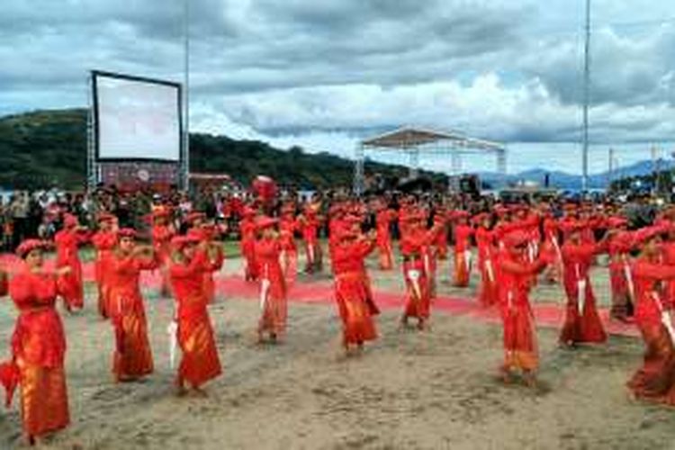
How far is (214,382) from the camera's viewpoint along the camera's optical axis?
1020 cm

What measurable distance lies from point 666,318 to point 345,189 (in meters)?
26.5

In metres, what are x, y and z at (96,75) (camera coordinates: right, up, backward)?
(-6.51, 4.05, -26.52)

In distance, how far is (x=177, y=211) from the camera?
23688mm

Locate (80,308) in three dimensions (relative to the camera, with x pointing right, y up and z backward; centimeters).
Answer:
(-407, -132, -1554)

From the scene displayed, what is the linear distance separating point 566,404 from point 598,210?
10934mm

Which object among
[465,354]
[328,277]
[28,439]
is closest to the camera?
[28,439]

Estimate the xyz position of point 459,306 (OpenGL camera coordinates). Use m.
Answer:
(1.96, -1.31, -15.77)

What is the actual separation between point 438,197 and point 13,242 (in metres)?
12.6

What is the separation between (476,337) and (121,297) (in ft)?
16.1

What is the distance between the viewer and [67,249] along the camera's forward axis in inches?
581

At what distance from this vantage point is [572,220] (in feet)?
51.0

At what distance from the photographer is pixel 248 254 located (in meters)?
18.2

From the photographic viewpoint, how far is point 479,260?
16.8 m

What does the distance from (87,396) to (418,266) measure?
211 inches

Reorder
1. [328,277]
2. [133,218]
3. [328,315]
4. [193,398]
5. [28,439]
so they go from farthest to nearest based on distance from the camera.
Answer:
[133,218] > [328,277] > [328,315] > [193,398] > [28,439]

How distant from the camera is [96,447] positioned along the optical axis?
311 inches

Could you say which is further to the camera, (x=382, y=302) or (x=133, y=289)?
(x=382, y=302)

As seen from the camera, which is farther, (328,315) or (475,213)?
(475,213)

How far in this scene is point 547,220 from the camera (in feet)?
59.7

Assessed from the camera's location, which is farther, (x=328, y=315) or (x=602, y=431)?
(x=328, y=315)

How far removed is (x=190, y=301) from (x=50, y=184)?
6369 cm

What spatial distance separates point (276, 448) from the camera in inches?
308
